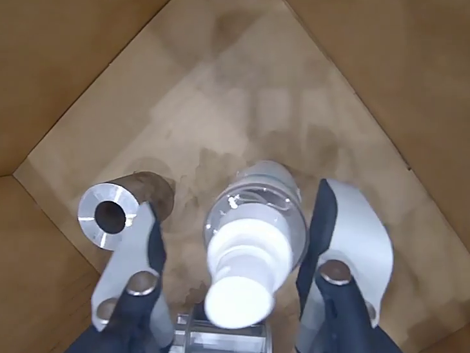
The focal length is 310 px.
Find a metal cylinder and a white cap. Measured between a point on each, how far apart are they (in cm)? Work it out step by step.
Metal cylinder: at (108, 207), depth ≈ 17.5 cm
White cap: at (248, 254), depth ≈ 9.0 cm
Difference across the image ≈ 7.9 cm
Depth difference = 17.5 - 9.0 = 8.5 cm
Total distance = √(difference across the image² + depth difference²) = √(7.9² + 8.5²) = 11.6 cm
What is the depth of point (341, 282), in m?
0.082
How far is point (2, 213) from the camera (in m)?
0.199
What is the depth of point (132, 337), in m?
0.073
